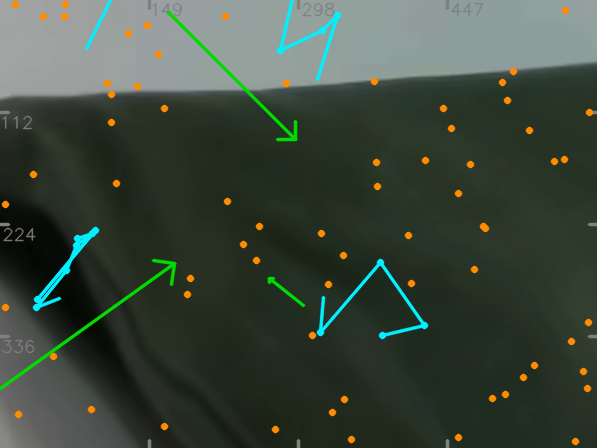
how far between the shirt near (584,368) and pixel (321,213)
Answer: about 0.077 m
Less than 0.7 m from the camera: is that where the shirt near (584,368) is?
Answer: yep
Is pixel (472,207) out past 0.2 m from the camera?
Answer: yep
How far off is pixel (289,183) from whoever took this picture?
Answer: about 0.312 m
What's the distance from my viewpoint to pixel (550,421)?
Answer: about 0.282 m
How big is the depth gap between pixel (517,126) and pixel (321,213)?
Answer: about 0.065 m
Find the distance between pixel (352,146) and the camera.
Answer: about 0.332 m
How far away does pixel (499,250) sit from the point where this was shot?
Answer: about 0.319 m
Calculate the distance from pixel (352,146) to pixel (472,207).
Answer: about 0.038 m
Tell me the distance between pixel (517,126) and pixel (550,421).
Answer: about 0.119 m
